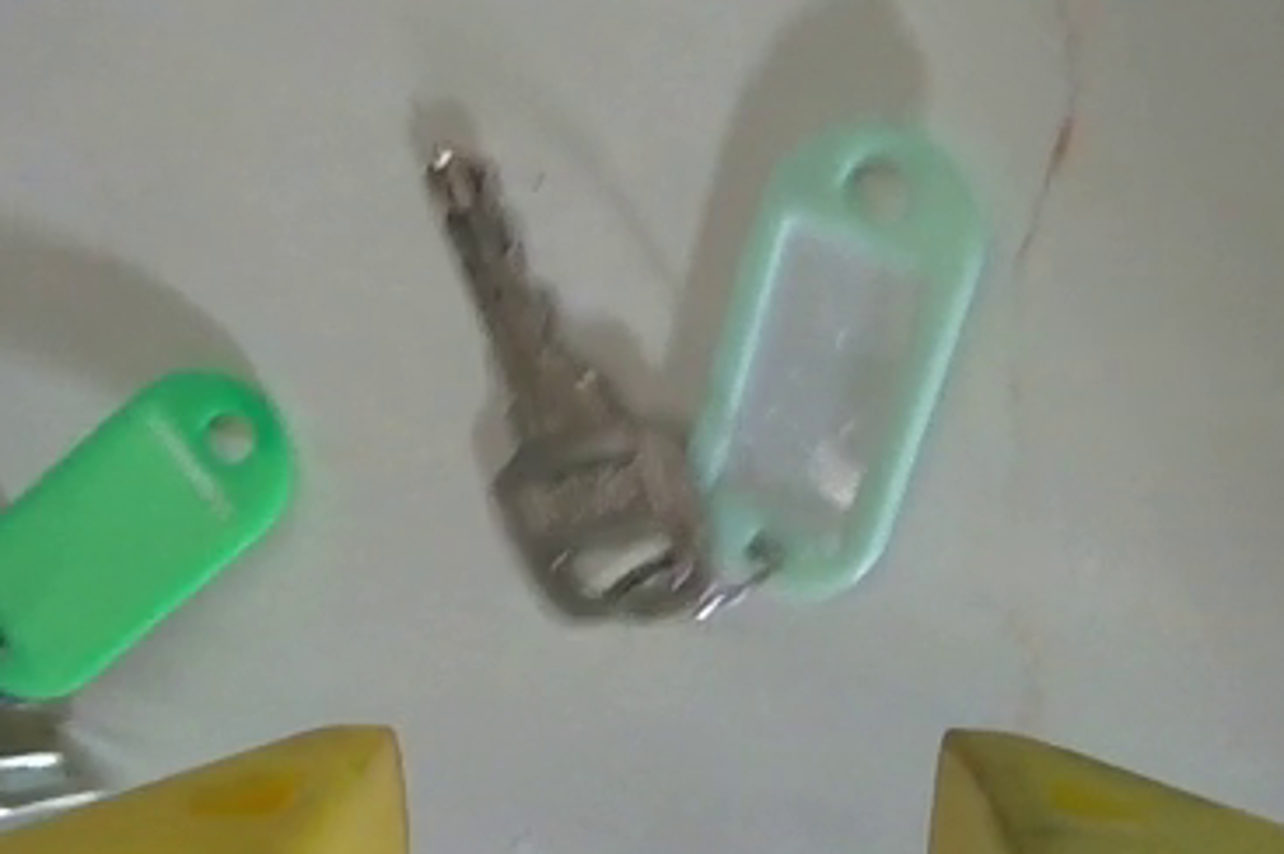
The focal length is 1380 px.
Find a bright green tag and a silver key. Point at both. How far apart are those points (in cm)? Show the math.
Bright green tag: pixel (180, 477), depth ≈ 16.2 cm
Silver key: pixel (600, 498), depth ≈ 14.7 cm
Offset in the image plane ≈ 5.0 cm
Depth offset = 16.2 - 14.7 = 1.5 cm
Distance = √(offset in the image plane² + depth offset²) = √(5.0² + 1.5²) = 5.2 cm
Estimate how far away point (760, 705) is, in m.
0.147
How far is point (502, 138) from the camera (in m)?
0.140
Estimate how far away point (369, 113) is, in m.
0.145
